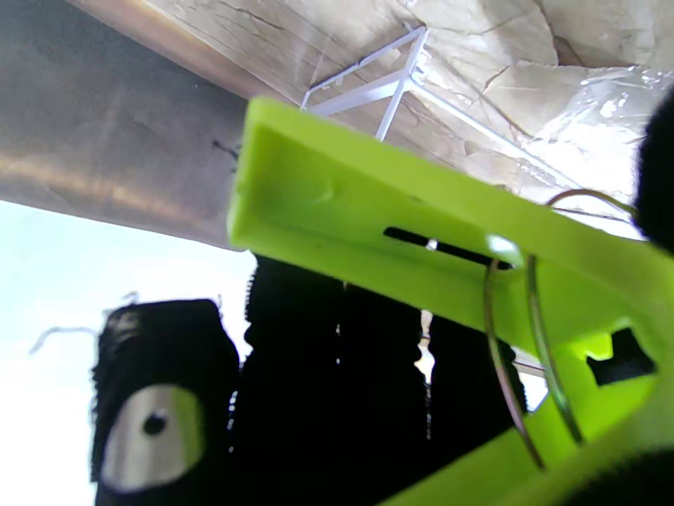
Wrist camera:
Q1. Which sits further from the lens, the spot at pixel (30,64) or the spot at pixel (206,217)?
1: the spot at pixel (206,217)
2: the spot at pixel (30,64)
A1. 1: the spot at pixel (206,217)

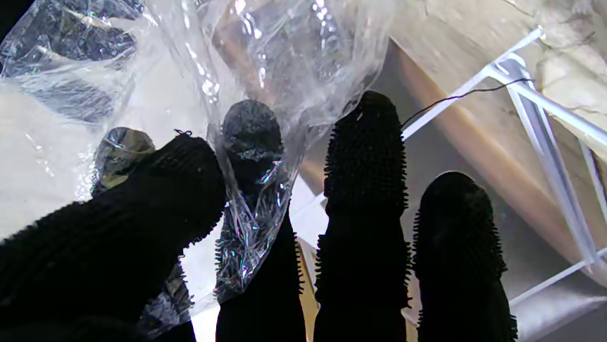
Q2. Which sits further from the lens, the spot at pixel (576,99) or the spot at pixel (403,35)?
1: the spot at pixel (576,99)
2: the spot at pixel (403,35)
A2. 2: the spot at pixel (403,35)

